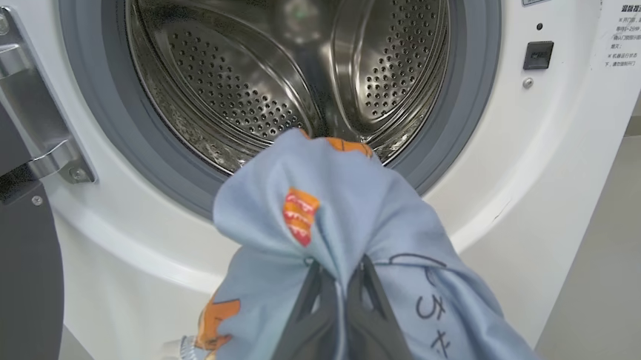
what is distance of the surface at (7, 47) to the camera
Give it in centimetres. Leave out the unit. 24.1
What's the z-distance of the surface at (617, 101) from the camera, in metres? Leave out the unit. 0.268
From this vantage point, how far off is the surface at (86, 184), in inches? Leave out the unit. 12.1
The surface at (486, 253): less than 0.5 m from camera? yes
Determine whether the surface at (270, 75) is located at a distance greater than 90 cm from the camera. no
